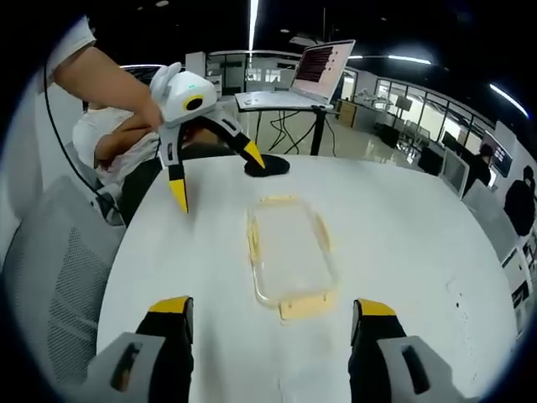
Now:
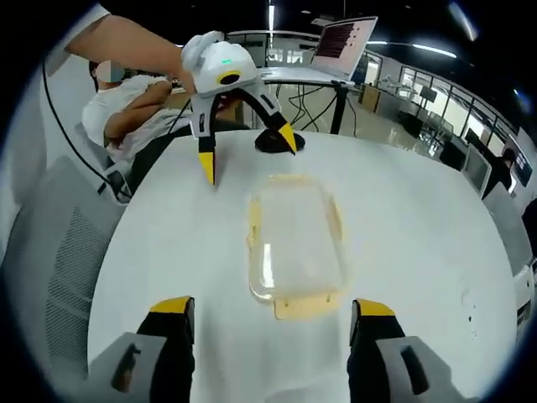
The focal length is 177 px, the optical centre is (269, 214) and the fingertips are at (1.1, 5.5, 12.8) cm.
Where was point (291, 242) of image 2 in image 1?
[287, 254]
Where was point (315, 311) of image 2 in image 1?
[314, 309]
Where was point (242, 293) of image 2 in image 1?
[247, 300]
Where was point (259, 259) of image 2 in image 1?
[261, 271]
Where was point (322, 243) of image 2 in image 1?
[313, 253]
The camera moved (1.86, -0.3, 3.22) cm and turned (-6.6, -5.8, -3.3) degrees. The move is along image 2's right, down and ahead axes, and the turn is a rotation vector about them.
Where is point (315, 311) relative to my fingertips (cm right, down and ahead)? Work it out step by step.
Same point in image 1: (314, 309)
Lens distortion: too large to triangulate
Estimated depth: about 15.5 cm
Right of the camera: about 4.6 cm
Down from the camera: about 9.7 cm
Offset = (right, down, depth) - fingertips = (4.6, 9.7, 15.5) - (1.1, 5.5, 12.8) = (3.5, 4.2, 2.7) cm
Is that point where the fingertips would close? no
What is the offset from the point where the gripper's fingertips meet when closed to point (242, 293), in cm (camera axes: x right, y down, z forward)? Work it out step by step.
Same point in image 1: (247, 300)
Lens distortion: small
With the camera's turn undone = (247, 300) rotated by (6.6, 5.8, 3.3) degrees = (262, 275)
Shift in x = 262 - 242 = 20 px
Pixels from centre = 262 - 269 = -7 px
Depth = (focal length * move right - pixels from centre * move ahead) / shift = (177 * 1.86 - (-7) * 3.22) / 20 = (329.22 - (-22.54)) / 20 = 351.76 / 20 = 17.6 cm
Right of the camera: about -2.9 cm
Down from the camera: about 8.5 cm
Offset = (right, down, depth) - fingertips = (-2.9, 8.5, 17.6) - (1.1, 5.5, 12.8) = (-4.0, 3.0, 4.8) cm
Is that point where the fingertips would close? no
